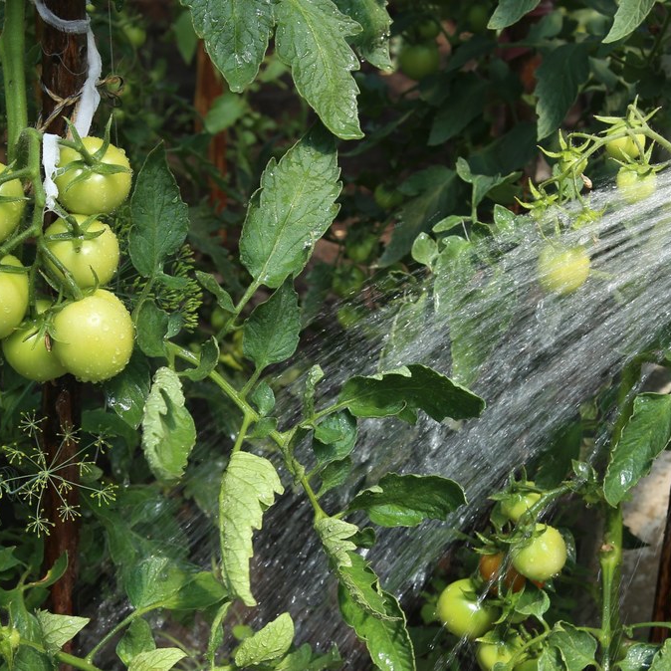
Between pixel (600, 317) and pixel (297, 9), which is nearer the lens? Pixel (297, 9)
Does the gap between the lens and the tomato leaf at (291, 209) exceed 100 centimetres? Yes
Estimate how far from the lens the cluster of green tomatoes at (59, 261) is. 110.4 centimetres
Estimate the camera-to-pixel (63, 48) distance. 121.4 centimetres
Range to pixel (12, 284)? 111.8 centimetres
